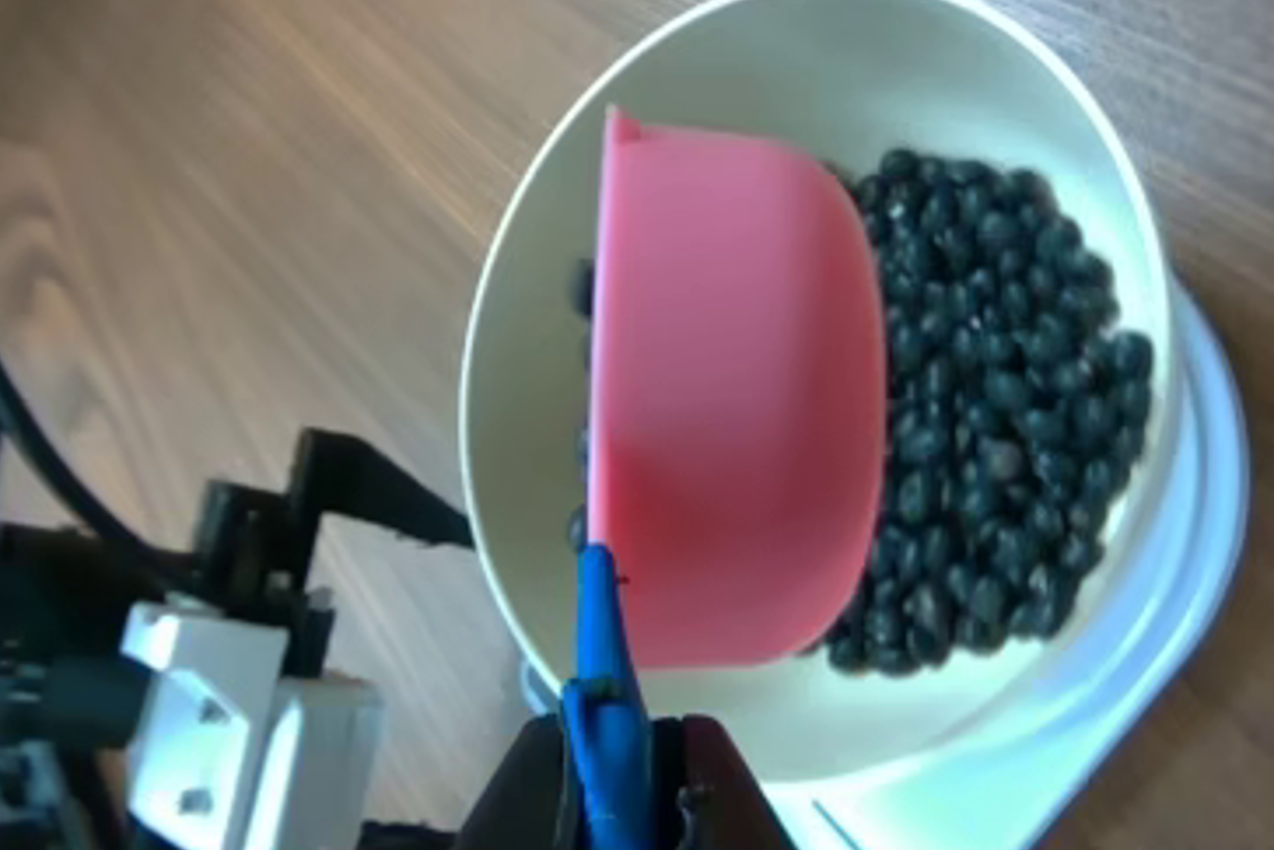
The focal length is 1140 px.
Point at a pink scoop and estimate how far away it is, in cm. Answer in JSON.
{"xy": [736, 428], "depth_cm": 13.0}
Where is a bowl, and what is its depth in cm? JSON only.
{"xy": [855, 64], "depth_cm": 25.7}
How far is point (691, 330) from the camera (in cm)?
13.0
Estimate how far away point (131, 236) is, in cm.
65.7
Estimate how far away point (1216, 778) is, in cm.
25.6
